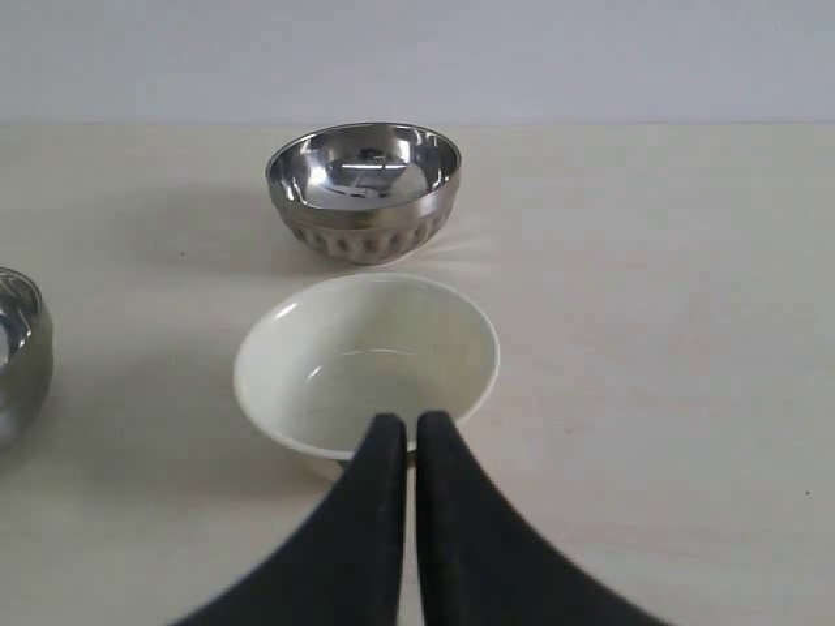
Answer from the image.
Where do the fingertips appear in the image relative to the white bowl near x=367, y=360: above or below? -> below
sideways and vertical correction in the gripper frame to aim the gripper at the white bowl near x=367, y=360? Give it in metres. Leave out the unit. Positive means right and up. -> -0.025, -0.101
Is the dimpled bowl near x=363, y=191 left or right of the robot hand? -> left
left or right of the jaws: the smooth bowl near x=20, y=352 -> left
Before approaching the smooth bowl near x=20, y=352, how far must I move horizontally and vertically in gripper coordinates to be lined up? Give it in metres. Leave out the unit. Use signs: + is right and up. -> -0.188, -0.068
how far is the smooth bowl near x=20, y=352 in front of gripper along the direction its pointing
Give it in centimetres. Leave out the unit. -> 18.4
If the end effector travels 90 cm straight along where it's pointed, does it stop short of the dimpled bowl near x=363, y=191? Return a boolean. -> false
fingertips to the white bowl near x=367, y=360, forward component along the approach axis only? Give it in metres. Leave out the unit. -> 0.238
